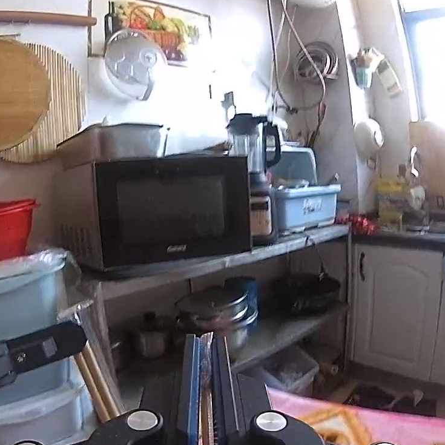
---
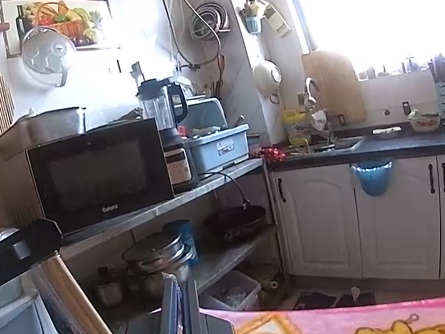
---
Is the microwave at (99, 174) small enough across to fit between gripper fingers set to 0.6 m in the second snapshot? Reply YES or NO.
YES.
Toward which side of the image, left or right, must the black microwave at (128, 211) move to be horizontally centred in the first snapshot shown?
Right.
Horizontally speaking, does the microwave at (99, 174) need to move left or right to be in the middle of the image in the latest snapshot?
Right.
